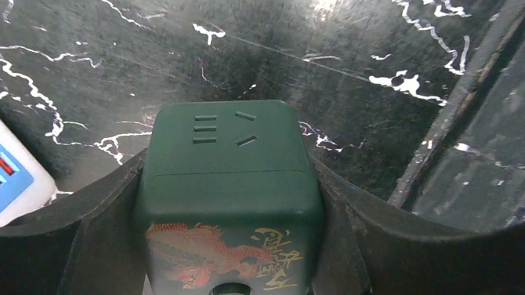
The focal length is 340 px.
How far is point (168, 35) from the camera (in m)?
0.172
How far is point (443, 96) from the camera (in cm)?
18.0
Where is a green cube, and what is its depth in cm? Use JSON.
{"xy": [229, 210], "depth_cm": 9.6}
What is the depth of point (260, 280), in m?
0.110
